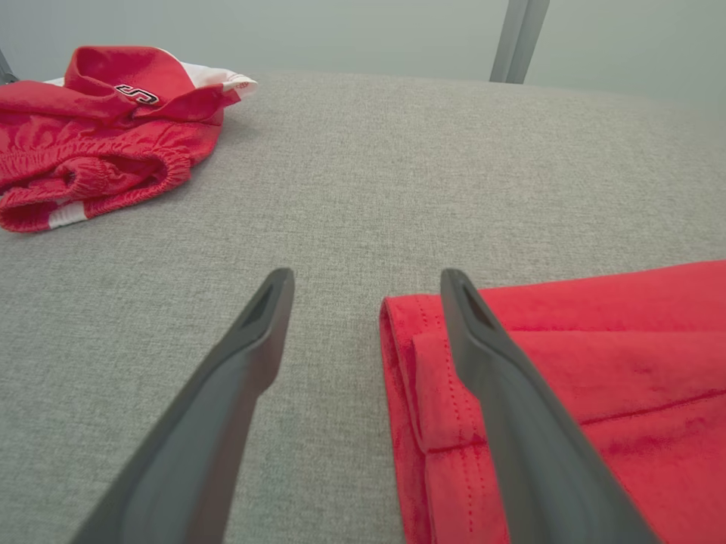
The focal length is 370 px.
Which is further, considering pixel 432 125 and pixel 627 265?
pixel 432 125

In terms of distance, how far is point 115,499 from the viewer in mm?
53

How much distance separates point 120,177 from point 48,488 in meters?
0.153

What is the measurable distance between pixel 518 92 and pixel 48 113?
36.6 centimetres

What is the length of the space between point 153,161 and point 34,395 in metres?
0.131

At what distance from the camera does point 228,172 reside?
23.1cm

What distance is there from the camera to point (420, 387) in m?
0.133

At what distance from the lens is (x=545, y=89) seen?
348 millimetres

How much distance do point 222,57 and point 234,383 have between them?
74.1cm

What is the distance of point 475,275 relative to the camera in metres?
0.185

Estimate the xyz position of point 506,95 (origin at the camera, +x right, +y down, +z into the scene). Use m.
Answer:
(0.132, -0.162, 0.334)

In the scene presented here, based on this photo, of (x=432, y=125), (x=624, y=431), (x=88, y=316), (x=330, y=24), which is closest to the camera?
(x=624, y=431)

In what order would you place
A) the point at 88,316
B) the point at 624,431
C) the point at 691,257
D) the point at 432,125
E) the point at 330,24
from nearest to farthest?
the point at 624,431
the point at 88,316
the point at 691,257
the point at 432,125
the point at 330,24

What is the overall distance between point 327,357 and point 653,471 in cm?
12.5

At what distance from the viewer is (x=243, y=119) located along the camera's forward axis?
10.99 inches

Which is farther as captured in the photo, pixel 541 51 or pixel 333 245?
pixel 541 51

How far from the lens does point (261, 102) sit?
0.301m

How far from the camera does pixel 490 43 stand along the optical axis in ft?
2.107

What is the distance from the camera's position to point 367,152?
25.3 cm

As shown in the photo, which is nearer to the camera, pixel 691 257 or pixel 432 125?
pixel 691 257

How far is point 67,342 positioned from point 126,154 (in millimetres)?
105

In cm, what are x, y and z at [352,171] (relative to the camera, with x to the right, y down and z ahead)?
(-0.6, -6.4, 23.6)

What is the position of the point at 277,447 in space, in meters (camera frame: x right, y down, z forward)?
(-0.031, 0.065, 0.136)
